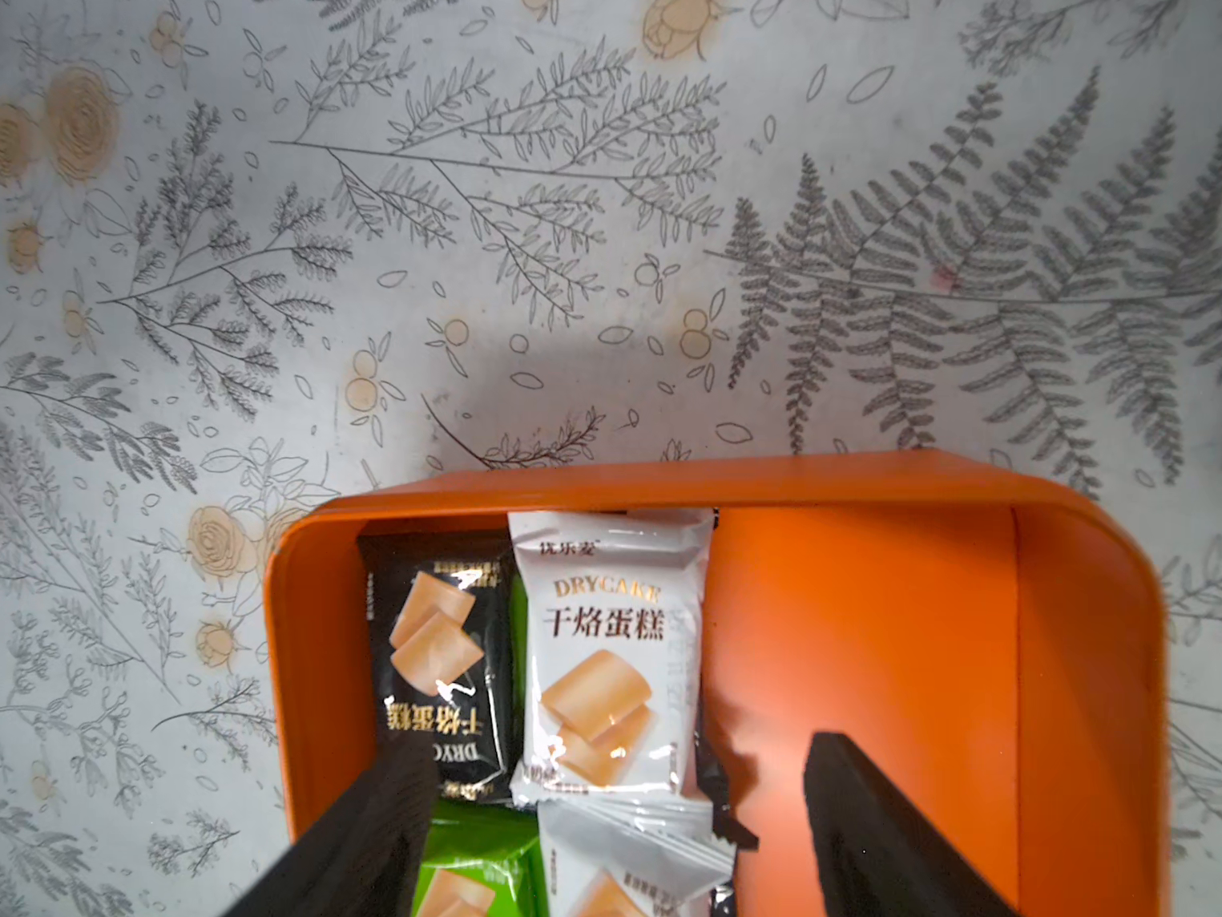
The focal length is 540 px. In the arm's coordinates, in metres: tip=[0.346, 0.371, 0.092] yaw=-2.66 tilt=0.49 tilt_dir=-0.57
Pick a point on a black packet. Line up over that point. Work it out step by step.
Black packet: pixel (463, 713)
Going straight down, the gripper lands at: (664, 664)
Offset right in the picture ≈ -0.056 m
Offset up in the picture ≈ -0.019 m
Picture right, in the arm's axes = (cos(yaw), sin(yaw)) = (cos(-2.66), sin(-2.66)) = (-0.886, -0.463)
Picture up, in the arm's axes = (-sin(yaw), cos(yaw)) = (0.463, -0.886)
Move = offset right · picture right + offset up · picture up = -0.056 · (-0.886, -0.463) + (-0.019) · (0.463, -0.886) = (0.041, 0.043) m
Target = tip + move = (0.346, 0.371) + (0.041, 0.043) = (0.387, 0.414) m
Distance to move = √(0.041² + 0.043²) = 0.059 m
Lined up to begin with (within 0.02 m)? 0.059 ≥ 0.02, so no
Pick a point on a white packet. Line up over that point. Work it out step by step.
White packet: pixel (613, 573)
Going straight down, the gripper lands at: (664, 664)
Offset right in the picture ≈ -0.013 m
Offset up in the picture ≈ 0.020 m
Picture right, in the arm's axes = (cos(yaw), sin(yaw)) = (cos(-2.66), sin(-2.66)) = (-0.886, -0.463)
Picture up, in the arm's axes = (-sin(yaw), cos(yaw)) = (0.463, -0.886)
Move = offset right · picture right + offset up · picture up = -0.013 · (-0.886, -0.463) + 0.020 · (0.463, -0.886) = (0.021, -0.012) m
Target = tip + move = (0.346, 0.371) + (0.021, -0.012) = (0.367, 0.359) m
Distance to move = √(0.021² + (-0.012)²) = 0.024 m
Lined up to begin with (within 0.02 m)? 0.024 ≥ 0.02, so no
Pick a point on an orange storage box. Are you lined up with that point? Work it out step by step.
Orange storage box: pixel (939, 613)
Going straight down, the gripper lands at: (664, 664)
Offset right in the picture ≈ 0.070 m
Offset up in the picture ≈ 0.009 m
Picture right, in the arm's axes = (cos(yaw), sin(yaw)) = (cos(-2.66), sin(-2.66)) = (-0.886, -0.463)
Picture up, in the arm's axes = (-sin(yaw), cos(yaw)) = (0.463, -0.886)
Move = offset right · picture right + offset up · picture up = 0.070 · (-0.886, -0.463) + 0.009 · (0.463, -0.886) = (-0.058, -0.040) m
Target = tip + move = (0.346, 0.371) + (-0.058, -0.040) = (0.288, 0.331) m
Distance to move = √((-0.058)² + (-0.040)²) = 0.070 m
Lined up (within 0.02 m)? 0.070 ≥ 0.02, so no
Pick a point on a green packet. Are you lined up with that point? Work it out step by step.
Green packet: pixel (479, 894)
Going straight down, the gripper lands at: (664, 664)
Offset right in the picture ≈ -0.053 m
Offset up in the picture ≈ -0.069 m
Picture right, in the arm's axes = (cos(yaw), sin(yaw)) = (cos(-2.66), sin(-2.66)) = (-0.886, -0.463)
Picture up, in the arm's axes = (-sin(yaw), cos(yaw)) = (0.463, -0.886)
Move = offset right · picture right + offset up · picture up = -0.053 · (-0.886, -0.463) + (-0.069) · (0.463, -0.886) = (0.015, 0.086) m
Target = tip + move = (0.346, 0.371) + (0.015, 0.086) = (0.361, 0.457) m
Distance to move = √(0.015² + 0.086²) = 0.087 m
Lined up (within 0.02 m)? 0.087 ≥ 0.02, so no
